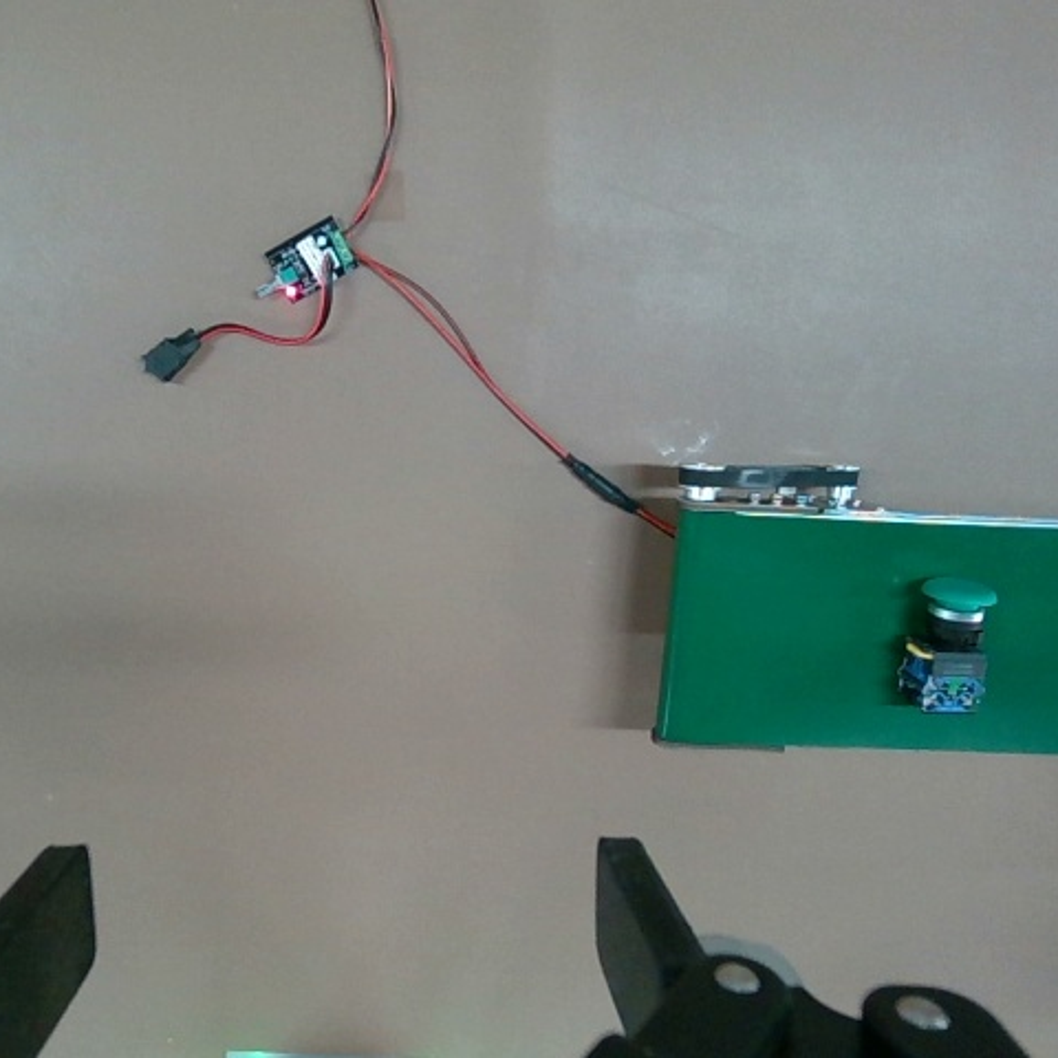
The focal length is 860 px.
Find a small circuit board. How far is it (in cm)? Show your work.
Pixel: (316, 252)
Endpoints: (257, 290), (348, 240)
Span in the image = √((348 − 257)² + (290 − 240)²) = 104 px
Actual span ≈ 6.5 cm
Depth = focal length × actual span / span in the image = 860 × 6.5 / 104 = 53.8 cm
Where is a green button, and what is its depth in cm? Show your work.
Pixel: (953, 594)
Endpoints: (926, 595), (997, 595)
Span in the image = 997 − 926 = 71 px
Actual span ≈ 4.3 cm
Depth = focal length × actual span / span in the image = 860 × 4.3 / 71 = 52.1 cm
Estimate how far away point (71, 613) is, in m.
0.590
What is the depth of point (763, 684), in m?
0.530
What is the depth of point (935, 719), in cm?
53.3
